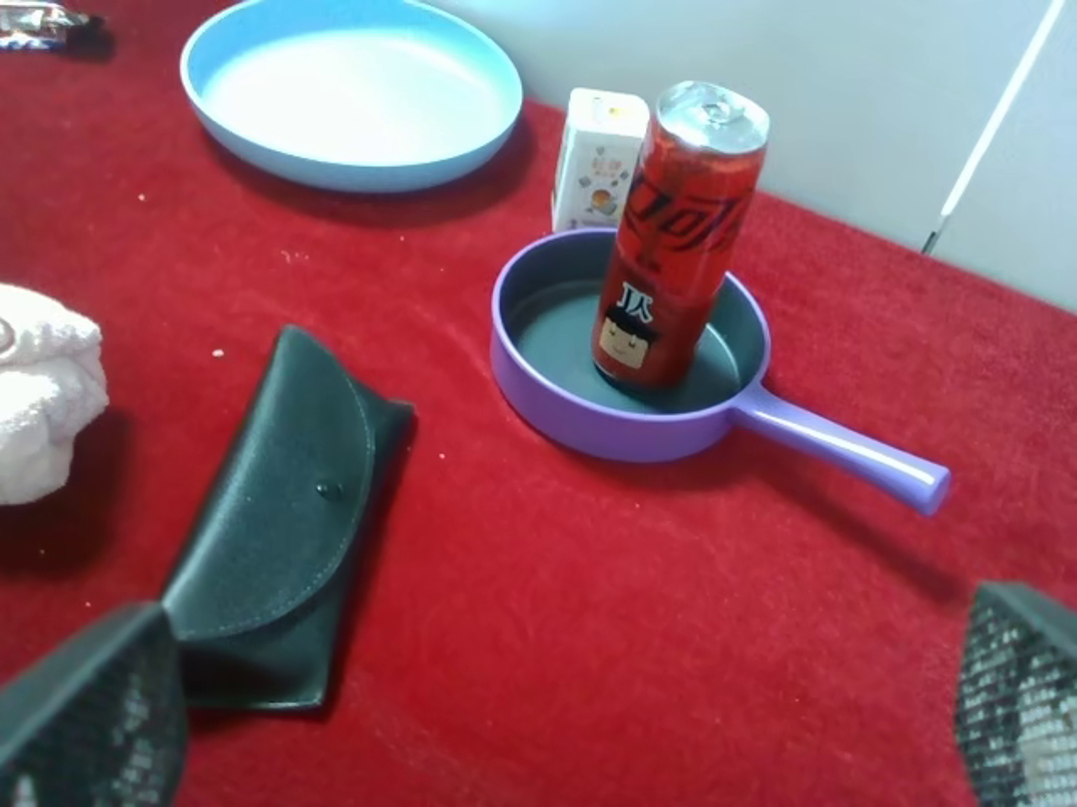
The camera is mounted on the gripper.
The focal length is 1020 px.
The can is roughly 52 mm across.
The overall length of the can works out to 158 mm.
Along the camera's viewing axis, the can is 452 mm out.
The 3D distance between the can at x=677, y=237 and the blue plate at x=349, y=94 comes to 325 mm.
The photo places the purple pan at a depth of 480 mm.
